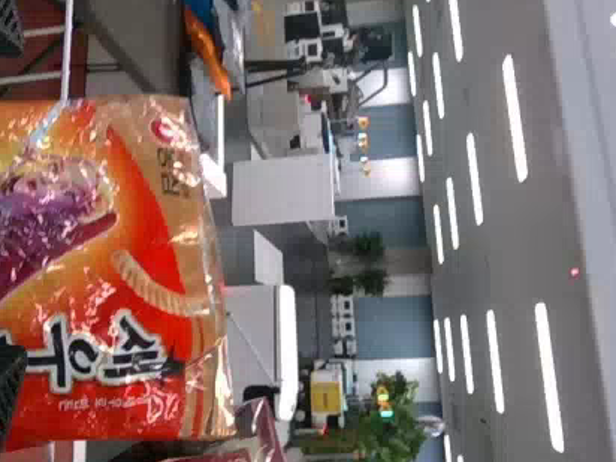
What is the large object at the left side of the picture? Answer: A snack bag with Korean writing
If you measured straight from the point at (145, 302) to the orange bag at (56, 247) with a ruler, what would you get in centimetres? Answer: Roughly 4.5 centimetres
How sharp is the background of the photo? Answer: The background is rather blurry and low in detail.
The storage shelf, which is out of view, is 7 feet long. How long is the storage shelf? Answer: 7 feet
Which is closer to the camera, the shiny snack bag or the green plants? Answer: The shiny snack bag
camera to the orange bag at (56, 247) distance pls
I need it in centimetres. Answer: Roughly 24.0 centimetres
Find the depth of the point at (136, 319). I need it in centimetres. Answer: Roughly 25.0 centimetres
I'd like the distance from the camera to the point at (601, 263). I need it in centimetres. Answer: Roughly 26.2 centimetres
